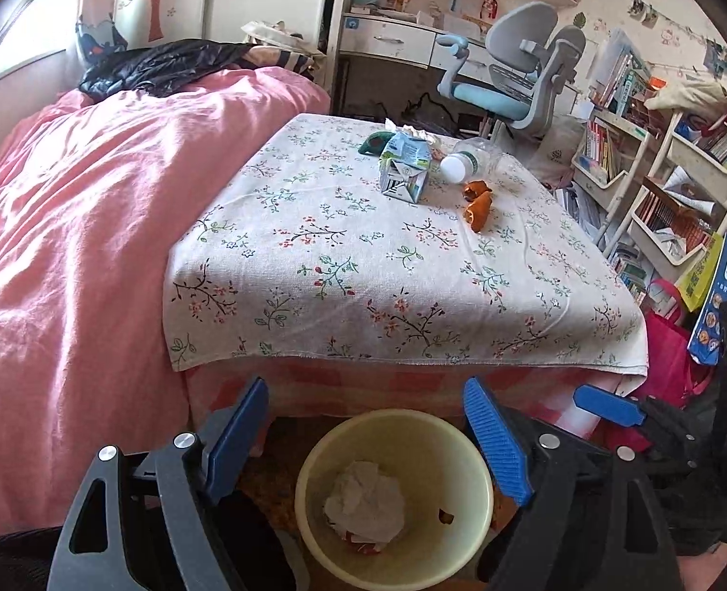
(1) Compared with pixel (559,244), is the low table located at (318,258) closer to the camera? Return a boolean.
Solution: True
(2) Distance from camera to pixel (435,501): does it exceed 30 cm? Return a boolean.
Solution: True
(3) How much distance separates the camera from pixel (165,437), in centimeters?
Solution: 19.4 cm
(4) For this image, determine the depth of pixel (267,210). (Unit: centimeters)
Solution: 26.0 cm
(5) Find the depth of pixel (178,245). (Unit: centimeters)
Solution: 21.0 cm
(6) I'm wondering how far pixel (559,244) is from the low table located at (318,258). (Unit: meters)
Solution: 0.301 m
